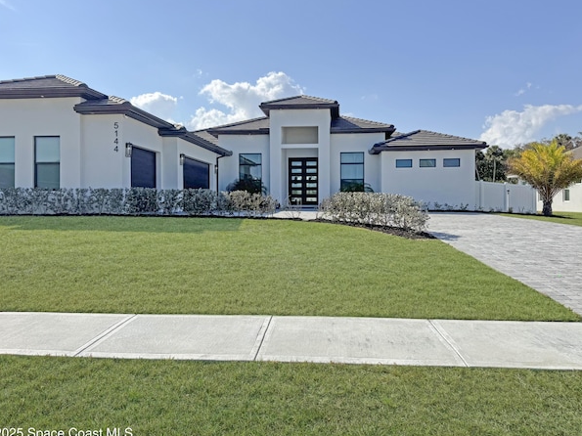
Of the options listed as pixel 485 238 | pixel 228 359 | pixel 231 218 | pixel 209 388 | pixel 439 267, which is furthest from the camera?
pixel 231 218

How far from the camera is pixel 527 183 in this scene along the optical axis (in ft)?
76.0

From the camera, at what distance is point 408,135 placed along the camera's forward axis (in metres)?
23.4

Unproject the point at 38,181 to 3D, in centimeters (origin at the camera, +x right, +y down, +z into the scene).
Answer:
(-978, -142, 1499)

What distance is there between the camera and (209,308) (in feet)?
16.6

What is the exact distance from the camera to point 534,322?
4569 millimetres

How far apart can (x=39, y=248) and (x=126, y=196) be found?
6.30m

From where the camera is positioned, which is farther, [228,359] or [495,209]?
[495,209]

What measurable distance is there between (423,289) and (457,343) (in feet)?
6.45

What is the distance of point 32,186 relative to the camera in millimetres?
14910

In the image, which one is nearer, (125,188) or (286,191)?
(125,188)

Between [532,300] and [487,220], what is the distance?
38.9ft

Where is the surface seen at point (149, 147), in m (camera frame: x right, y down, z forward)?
(-6.07, -3.04, 16.50)

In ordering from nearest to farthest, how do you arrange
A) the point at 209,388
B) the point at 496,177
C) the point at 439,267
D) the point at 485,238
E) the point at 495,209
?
1. the point at 209,388
2. the point at 439,267
3. the point at 485,238
4. the point at 495,209
5. the point at 496,177

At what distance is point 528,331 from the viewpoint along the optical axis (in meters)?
4.23

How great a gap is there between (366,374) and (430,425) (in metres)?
0.77

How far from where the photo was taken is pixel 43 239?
8.93 metres

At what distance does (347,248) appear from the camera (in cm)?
871

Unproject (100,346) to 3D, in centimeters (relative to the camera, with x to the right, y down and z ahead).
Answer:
(-190, 129, 385)

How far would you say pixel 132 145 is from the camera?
15185 mm

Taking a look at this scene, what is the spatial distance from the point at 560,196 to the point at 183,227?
103 feet

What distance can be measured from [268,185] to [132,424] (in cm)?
2117

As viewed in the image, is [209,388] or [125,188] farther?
[125,188]
